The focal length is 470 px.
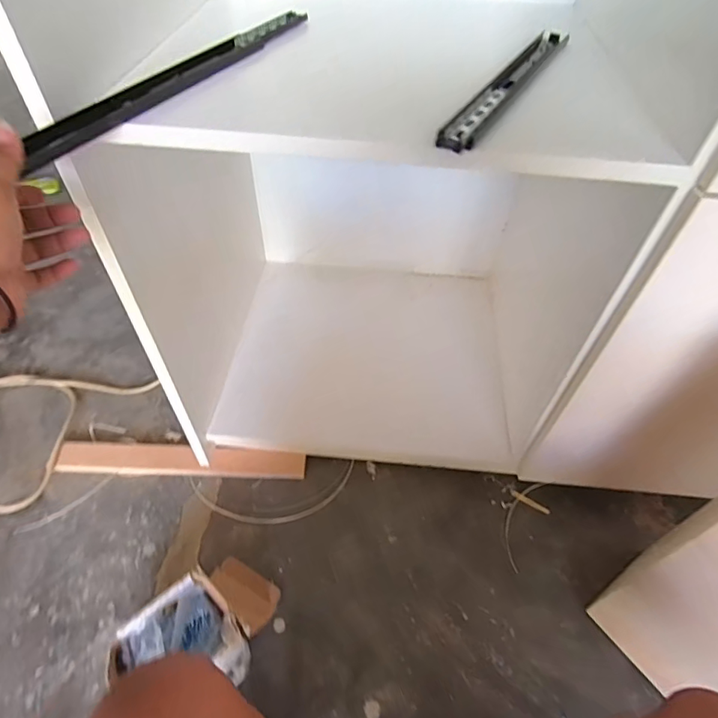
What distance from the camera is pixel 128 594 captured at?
74.6cm

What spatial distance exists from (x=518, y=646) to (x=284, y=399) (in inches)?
22.64

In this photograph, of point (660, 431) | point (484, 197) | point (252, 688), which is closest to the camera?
point (252, 688)

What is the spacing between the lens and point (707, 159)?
1.290 feet

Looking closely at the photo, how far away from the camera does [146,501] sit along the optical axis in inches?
32.90

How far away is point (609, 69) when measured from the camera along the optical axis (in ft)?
1.825

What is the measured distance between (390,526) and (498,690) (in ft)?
0.911

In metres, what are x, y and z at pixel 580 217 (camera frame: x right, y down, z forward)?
(0.393, -0.252, 0.831)

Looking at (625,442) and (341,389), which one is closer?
(625,442)

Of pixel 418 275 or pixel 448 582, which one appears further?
pixel 418 275

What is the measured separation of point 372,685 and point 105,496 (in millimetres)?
547

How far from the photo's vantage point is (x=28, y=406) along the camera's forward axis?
94.8 cm

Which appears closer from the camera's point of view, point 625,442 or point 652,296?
point 652,296

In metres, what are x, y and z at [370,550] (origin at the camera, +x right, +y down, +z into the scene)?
(0.020, 0.326, 0.797)

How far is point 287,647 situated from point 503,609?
0.343 m

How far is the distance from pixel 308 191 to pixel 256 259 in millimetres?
197

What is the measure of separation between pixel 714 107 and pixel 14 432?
1.153 metres

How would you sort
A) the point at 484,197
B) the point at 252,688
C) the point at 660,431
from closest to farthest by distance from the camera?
the point at 252,688, the point at 660,431, the point at 484,197

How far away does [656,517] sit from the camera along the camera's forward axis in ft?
2.819

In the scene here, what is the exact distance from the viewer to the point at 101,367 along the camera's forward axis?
3.416 ft

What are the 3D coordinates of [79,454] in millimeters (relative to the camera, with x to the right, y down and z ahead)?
(-524, 179, 878)

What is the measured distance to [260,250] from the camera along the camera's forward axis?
1.097 m

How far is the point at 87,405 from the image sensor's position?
0.960 metres
